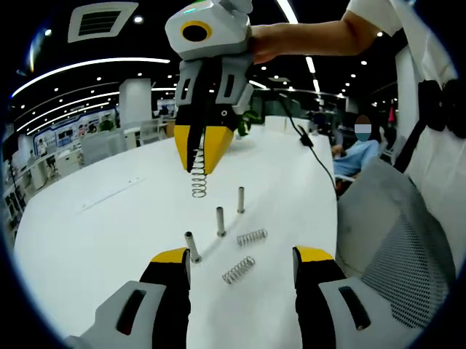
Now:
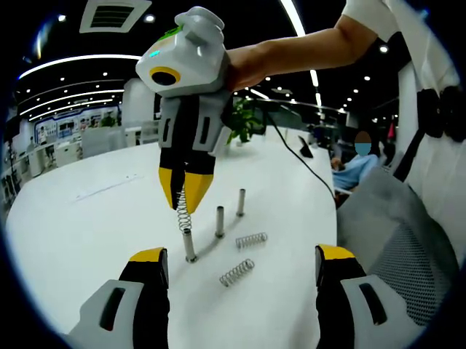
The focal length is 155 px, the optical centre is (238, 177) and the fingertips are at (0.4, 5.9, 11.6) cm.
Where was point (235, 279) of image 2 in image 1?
[237, 276]
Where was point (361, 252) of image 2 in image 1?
[360, 246]
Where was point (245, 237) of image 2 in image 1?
[245, 234]
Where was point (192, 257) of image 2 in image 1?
[196, 258]
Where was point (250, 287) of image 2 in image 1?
[251, 284]
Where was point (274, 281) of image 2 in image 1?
[273, 278]
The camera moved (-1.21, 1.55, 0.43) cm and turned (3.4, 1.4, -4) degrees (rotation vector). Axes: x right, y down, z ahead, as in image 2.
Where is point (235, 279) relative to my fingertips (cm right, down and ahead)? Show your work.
Match in image 1: (237, 276)
Lens distortion: too large to triangulate
Estimated depth ~ 17.6 cm
Right of the camera ~ -0.4 cm
Down from the camera ~ 13.8 cm
From the fingertips = (right, down, depth) - fingertips = (-0.4, 13.8, 17.6) - (0.4, 5.9, 11.6) = (-0.8, 7.9, 6.0) cm
Between the fingers? no
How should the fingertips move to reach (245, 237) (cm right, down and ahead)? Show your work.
Match in image 1: (245, 234)
Lens distortion: small
Without the rotation = (245, 234) rotated by (-3.4, -1.4, 4) degrees = (237, 245)
Shift in x = 237 - 245 = -8 px, too small to triangulate
Estimated depth ~ 25.0 cm
Right of the camera ~ 1.1 cm
Down from the camera ~ 10.2 cm
From the fingertips = (right, down, depth) - fingertips = (1.1, 10.2, 25.0) - (0.4, 5.9, 11.6) = (0.7, 4.3, 13.4) cm
Between the fingers? no
